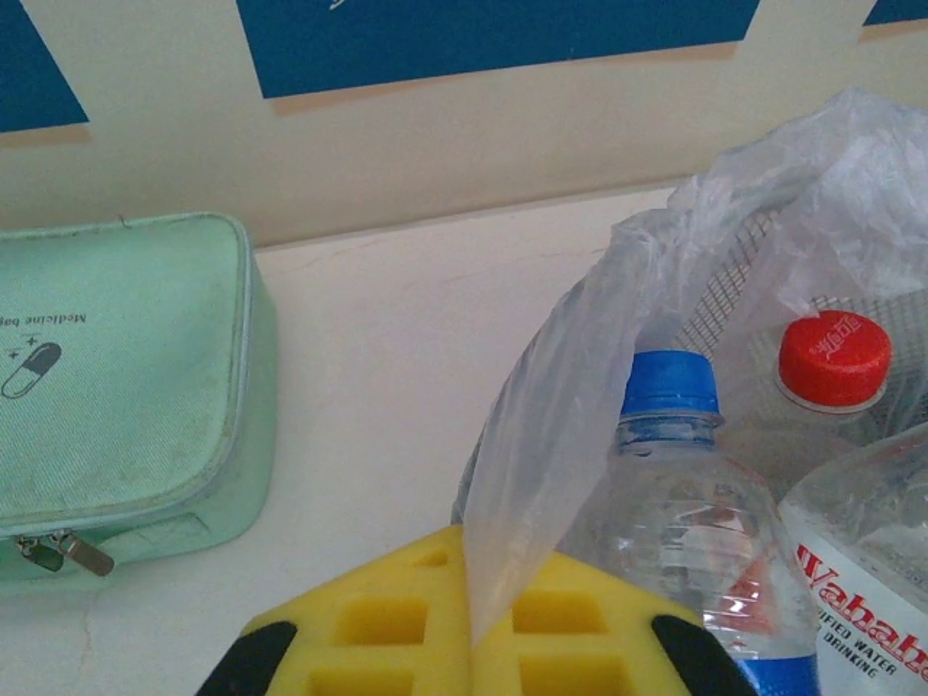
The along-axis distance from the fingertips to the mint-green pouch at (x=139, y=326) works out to 255 millimetres.
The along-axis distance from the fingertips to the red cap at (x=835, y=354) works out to 77 millimetres.
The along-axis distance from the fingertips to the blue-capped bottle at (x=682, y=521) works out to 35 millimetres.
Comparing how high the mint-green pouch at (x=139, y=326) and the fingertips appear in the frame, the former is higher.
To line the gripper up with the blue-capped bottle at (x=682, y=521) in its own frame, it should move 50 millimetres right and 24 millimetres down.
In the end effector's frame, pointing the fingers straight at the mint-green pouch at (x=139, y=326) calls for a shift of 208 millimetres left and 71 millimetres down.
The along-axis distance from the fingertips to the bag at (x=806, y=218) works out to 75 millimetres.
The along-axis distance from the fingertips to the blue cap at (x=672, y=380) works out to 64 millimetres.
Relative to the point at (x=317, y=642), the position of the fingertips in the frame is higher.
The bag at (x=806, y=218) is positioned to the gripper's right.
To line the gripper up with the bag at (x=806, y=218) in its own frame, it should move 85 millimetres right and 39 millimetres up.
